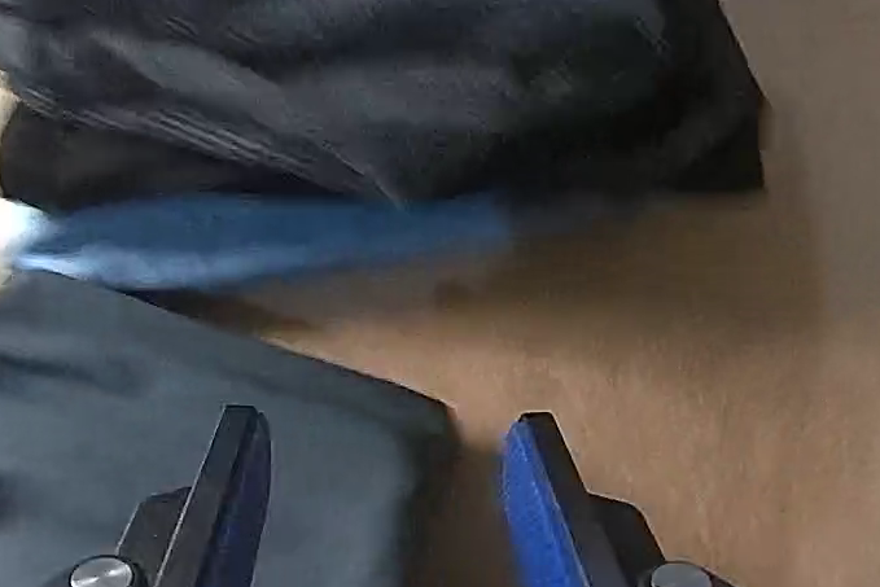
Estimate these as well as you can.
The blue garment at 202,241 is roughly 2.1 cm across.
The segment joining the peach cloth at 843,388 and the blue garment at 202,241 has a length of 16.9 cm.
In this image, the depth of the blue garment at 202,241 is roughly 20.8 cm.
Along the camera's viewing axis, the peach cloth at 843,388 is 17.4 cm out.
